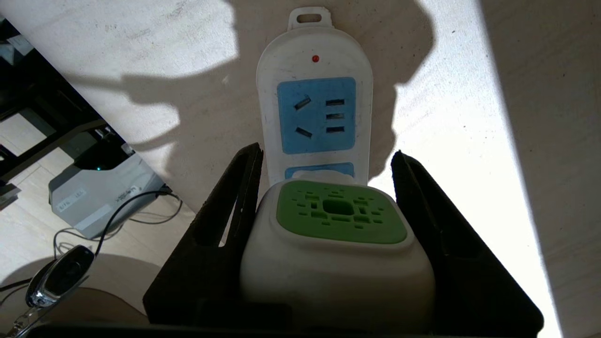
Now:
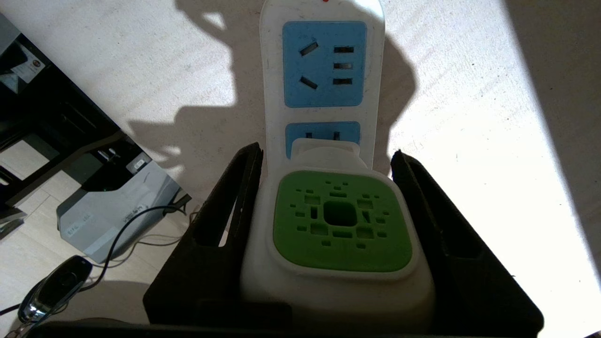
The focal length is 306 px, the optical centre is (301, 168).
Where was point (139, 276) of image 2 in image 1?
[127, 250]
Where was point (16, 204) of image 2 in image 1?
[10, 180]
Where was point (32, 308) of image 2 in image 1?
[38, 294]
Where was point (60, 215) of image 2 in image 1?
[52, 189]
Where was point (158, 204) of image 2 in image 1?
[152, 188]
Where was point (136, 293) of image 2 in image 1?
[124, 267]
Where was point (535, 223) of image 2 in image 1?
[502, 256]
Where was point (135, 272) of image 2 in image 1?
[123, 247]
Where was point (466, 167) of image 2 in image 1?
hidden
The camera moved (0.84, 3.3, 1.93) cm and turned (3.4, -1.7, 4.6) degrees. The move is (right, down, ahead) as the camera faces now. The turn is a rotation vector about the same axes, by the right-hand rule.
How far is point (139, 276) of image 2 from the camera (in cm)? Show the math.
In image 1: (127, 250)
Lens distortion: small
Without the rotation = (127, 250) rotated by (-3.4, 1.7, -4.6) degrees = (143, 282)
Shift in y = 282 - 276 = 6 px, too small to triangulate
Depth by eye ≈ 122.8 cm
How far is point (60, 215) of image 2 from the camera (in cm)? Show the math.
In image 1: (52, 189)
Lens distortion: small
Without the rotation = (52, 189) rotated by (-3.4, 1.7, -4.6) degrees = (68, 226)
Shift in y = 226 - 215 = 11 px
Pixels from centre = 226 - 168 = 58 px
Depth = (focal length * move down - pixels from centre * move ahead) / shift = (306 * 3.3 - 58 * 1.93) / 11 = (1009.8 - 111.94) / 11 = 897.86 / 11 = 81.6 cm
